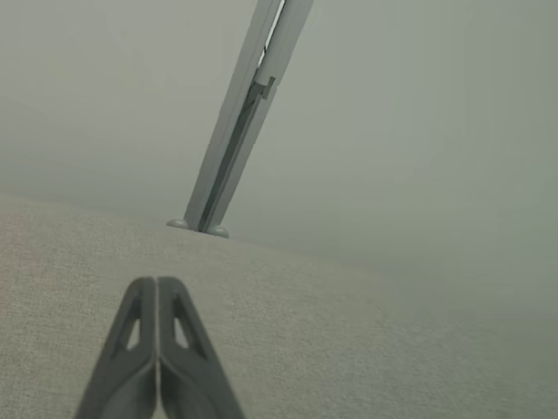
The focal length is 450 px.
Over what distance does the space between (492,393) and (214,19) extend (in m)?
0.55

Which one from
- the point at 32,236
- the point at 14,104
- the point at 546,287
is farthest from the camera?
the point at 546,287

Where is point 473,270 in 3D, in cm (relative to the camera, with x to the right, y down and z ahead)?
(37.2, 12.3, 97.7)

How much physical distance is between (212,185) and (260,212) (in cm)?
10.6

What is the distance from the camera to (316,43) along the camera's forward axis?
27.99 inches

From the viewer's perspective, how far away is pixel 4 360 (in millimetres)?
218

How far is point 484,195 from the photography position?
0.90 meters

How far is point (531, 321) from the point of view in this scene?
621 mm

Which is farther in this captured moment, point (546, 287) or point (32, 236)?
point (546, 287)

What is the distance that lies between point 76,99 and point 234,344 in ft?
1.64

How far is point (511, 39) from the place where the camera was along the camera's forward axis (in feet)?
2.55

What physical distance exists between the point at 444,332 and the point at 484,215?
49.9cm

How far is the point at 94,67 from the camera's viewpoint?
628 millimetres

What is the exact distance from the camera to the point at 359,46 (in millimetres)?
729

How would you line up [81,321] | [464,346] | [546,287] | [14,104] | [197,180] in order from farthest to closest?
[546,287] > [197,180] > [14,104] > [464,346] > [81,321]

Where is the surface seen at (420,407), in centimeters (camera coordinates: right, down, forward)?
(10.2, 14.6, 34.4)

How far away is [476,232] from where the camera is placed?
0.94 m

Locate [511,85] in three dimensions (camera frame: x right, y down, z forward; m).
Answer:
(0.350, -0.190, 0.813)

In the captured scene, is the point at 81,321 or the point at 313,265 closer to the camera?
the point at 81,321

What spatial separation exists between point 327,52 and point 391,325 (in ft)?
1.45

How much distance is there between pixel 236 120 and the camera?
0.73 metres

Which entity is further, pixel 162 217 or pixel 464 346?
pixel 162 217

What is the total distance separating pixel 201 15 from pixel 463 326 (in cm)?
51.1
